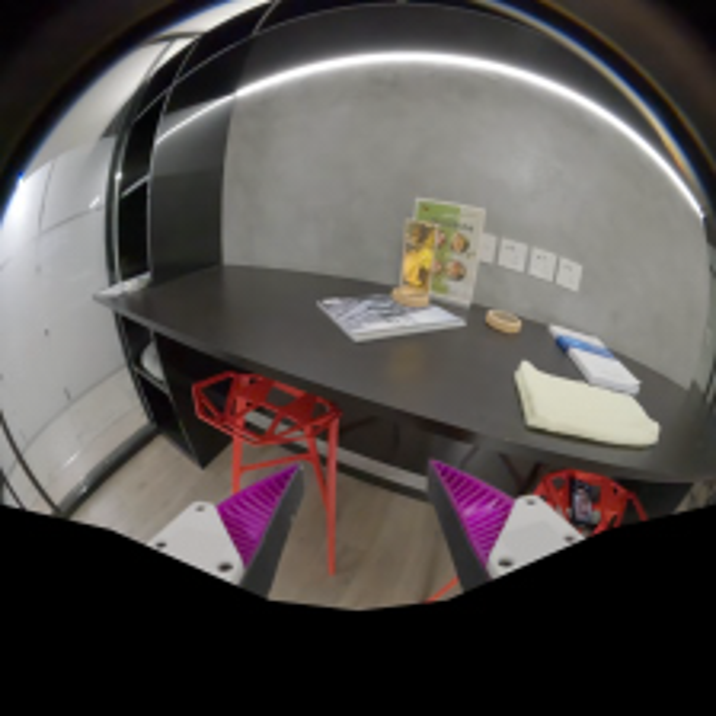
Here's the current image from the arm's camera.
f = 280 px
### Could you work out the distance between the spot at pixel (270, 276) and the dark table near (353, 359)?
Just about 65.7 cm.

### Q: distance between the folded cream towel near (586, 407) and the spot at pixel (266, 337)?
Around 63.4 cm.

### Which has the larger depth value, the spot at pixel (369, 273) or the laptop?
This image doesn't seem to have a laptop in it.

